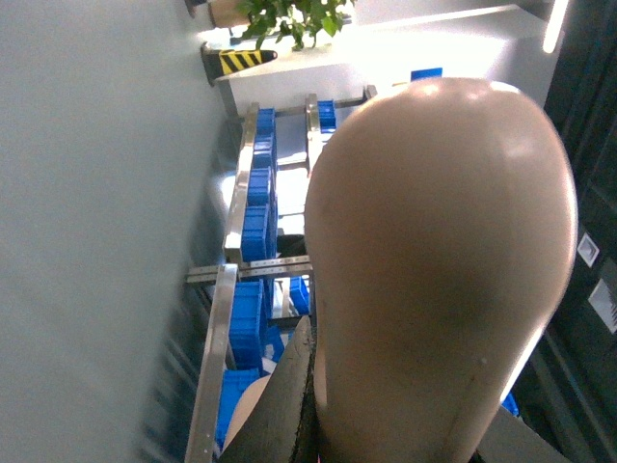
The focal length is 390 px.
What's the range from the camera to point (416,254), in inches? Around 2.2 in.
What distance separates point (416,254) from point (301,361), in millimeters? It comes to 41 mm.
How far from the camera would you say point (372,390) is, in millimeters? Estimated at 66 mm.
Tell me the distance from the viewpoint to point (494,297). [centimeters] It's roughly 5.7 cm from the lens.
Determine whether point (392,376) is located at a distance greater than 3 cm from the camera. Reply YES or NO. YES
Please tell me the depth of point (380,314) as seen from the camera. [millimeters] 61 mm from the camera.
